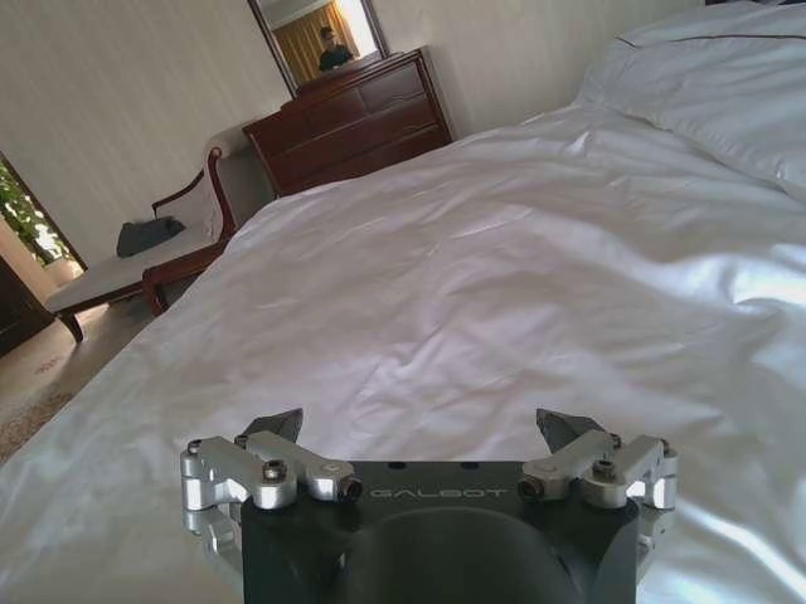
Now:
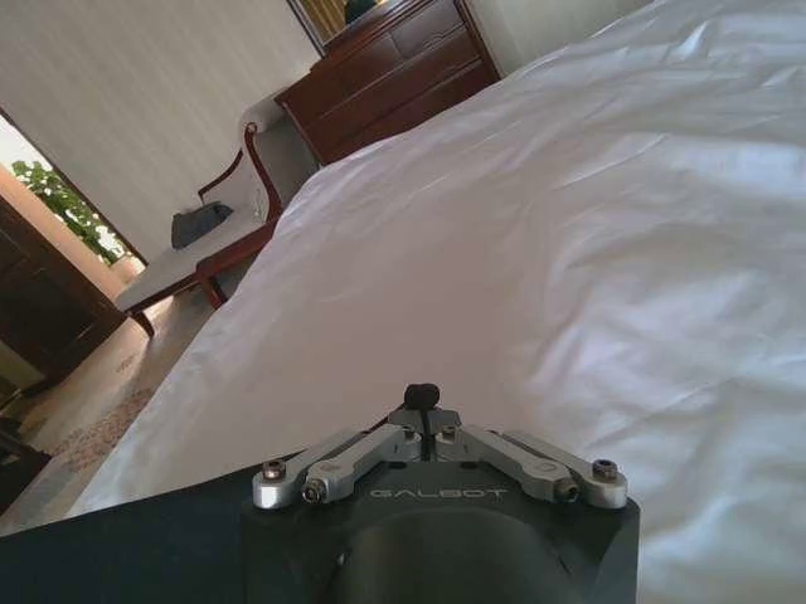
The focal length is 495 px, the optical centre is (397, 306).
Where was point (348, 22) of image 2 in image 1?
[323, 69]
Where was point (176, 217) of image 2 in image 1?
[126, 226]
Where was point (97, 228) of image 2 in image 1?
[37, 226]
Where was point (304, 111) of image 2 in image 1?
[268, 145]
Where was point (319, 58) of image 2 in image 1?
[290, 99]
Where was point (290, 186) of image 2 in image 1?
[245, 211]
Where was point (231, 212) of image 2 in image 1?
[183, 228]
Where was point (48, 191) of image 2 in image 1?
out of view
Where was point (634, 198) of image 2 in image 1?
[503, 251]
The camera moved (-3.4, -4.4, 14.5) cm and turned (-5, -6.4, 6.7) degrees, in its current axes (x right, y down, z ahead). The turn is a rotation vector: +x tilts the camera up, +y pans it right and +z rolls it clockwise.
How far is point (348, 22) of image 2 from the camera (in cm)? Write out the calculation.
Same point in image 1: (323, 69)
Lens distortion: small
With the camera's turn undone = (323, 69) rotated by (5, 6.4, -6.7) degrees = (346, 25)
Shift in y = 25 - 22 = 3 px, too small to triangulate
Estimated depth ~ 292.4 cm
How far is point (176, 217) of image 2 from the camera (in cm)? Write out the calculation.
Same point in image 1: (126, 226)
Lens distortion: small
With the camera's turn undone = (126, 226) rotated by (5, 6.4, -6.7) degrees = (181, 215)
Shift in x = 181 - 176 = 5 px, too small to triangulate
Estimated depth ~ 365.0 cm
